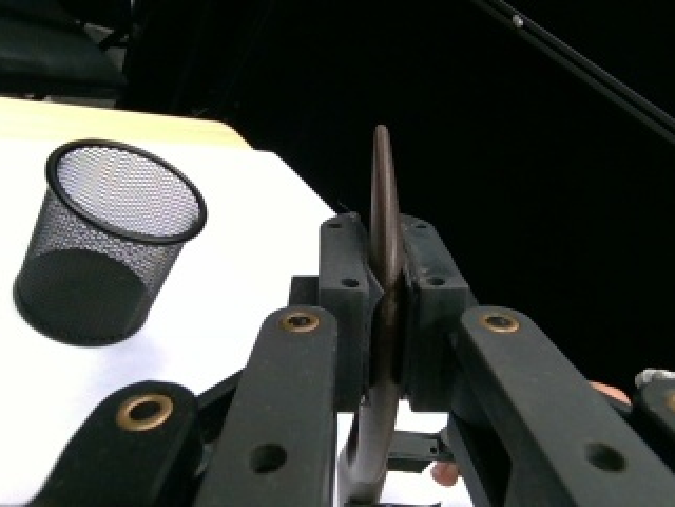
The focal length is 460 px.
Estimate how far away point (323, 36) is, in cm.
133.0
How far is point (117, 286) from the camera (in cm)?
26.5
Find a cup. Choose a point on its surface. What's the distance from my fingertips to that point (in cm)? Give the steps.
Where the fingertips would meet: at (384, 261), depth ≈ 11.2 cm
Cup: at (125, 210), depth ≈ 30.6 cm
Ahead = object depth - fingertip depth = 30.6 - 11.2 = 19.4 cm
Right of the fingertips ≈ -15.6 cm
Down from the fingertips ≈ -3.1 cm
Total distance = √(ahead² + right² + down²) = √(19.4² + (-15.6)² + (-3.1)²) = 25.1 cm
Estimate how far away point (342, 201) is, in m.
1.402
